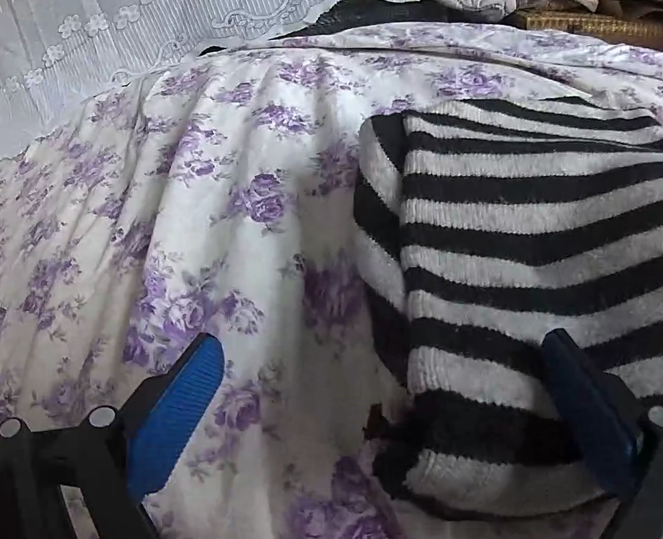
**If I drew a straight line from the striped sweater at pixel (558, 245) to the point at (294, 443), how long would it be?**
12.4 cm.

